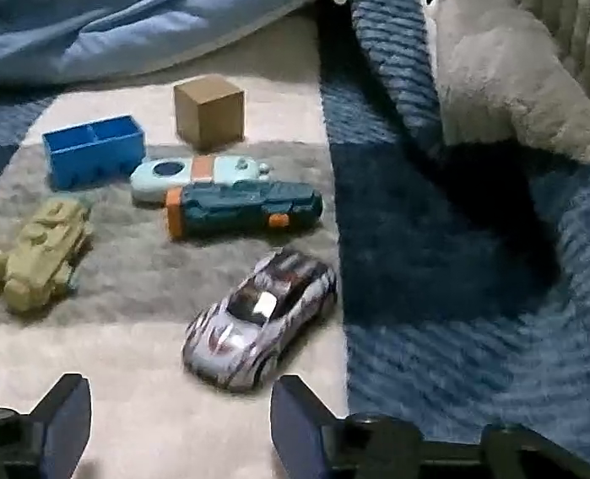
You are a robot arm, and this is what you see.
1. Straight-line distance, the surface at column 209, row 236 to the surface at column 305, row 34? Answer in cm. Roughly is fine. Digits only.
21
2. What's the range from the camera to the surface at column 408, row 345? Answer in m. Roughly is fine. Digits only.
0.21
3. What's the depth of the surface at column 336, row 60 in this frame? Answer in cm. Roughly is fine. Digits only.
41
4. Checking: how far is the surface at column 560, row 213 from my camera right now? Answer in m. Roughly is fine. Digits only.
0.20
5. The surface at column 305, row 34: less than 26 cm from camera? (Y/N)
N
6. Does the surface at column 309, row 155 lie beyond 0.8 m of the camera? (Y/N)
N
